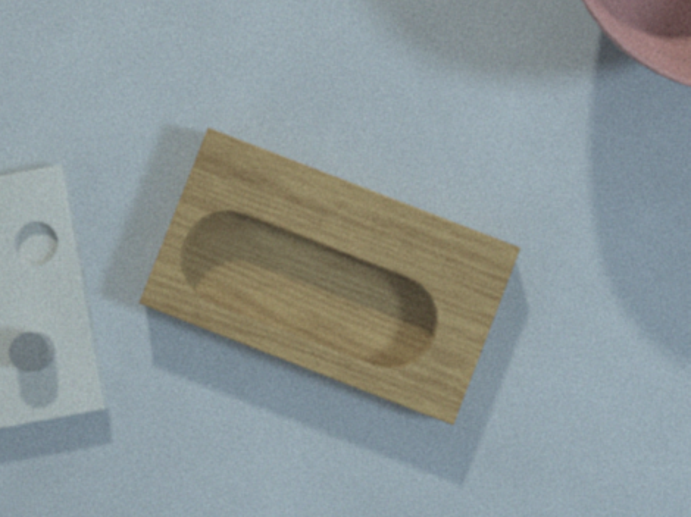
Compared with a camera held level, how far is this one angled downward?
86°.
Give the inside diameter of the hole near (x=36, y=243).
17 mm.
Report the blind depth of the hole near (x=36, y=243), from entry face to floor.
3 mm.
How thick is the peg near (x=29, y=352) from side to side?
15 mm.
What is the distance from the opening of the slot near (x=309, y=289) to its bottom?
12 mm.
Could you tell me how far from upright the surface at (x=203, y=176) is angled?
90°.
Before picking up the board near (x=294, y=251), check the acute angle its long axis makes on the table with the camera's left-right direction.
21°.
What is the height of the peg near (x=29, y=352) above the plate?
8 mm.
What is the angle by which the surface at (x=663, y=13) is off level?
0°.
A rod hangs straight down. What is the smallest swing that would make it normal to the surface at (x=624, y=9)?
49°.
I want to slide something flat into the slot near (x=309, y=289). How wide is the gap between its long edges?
37 mm.
